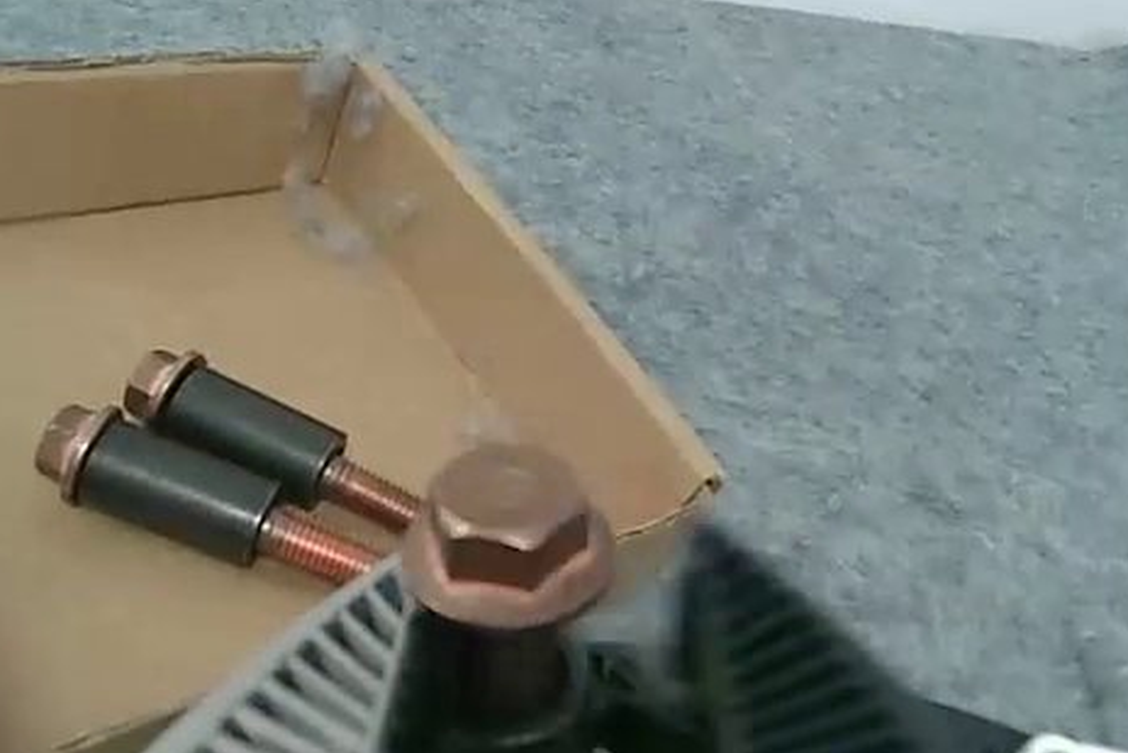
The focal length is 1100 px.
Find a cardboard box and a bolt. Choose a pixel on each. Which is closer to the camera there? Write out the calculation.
Cardboard box: pixel (30, 227), depth ~ 29.4 cm
Bolt: pixel (183, 398), depth ~ 24.1 cm
Comparison: 24.1 < 29.4
Answer: bolt
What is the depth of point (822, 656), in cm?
10.7
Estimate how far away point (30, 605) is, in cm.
22.4
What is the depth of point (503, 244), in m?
0.29
